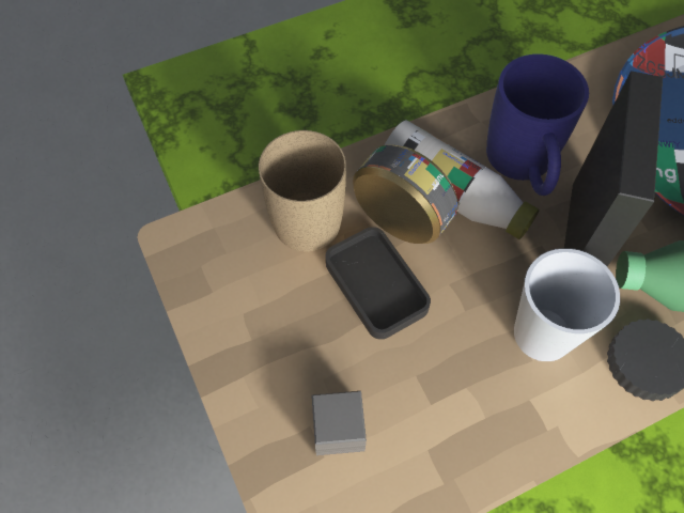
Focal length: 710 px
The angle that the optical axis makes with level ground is 62°.
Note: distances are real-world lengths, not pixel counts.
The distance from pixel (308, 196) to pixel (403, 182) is 11.7 cm.
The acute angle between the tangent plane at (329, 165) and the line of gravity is 2°.
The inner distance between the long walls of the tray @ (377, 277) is 5.0 cm.
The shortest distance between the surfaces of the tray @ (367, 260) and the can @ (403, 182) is 0.5 cm.
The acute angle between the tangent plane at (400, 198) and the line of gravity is 0°.
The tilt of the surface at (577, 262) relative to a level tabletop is 83°.
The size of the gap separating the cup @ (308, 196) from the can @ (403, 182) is 0.8 cm.
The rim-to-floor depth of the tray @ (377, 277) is 1.1 cm.
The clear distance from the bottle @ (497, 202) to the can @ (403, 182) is 1.1 cm.
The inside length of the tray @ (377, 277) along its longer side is 8.3 cm.
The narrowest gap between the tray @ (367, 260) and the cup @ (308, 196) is 0.8 cm.
